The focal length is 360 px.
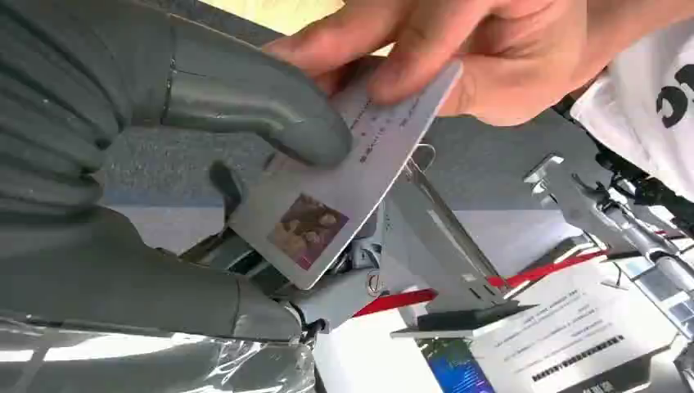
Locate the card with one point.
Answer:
(344, 180)

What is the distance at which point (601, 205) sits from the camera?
1754mm

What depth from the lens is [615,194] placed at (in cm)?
173.8

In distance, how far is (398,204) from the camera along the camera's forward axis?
1.367 meters
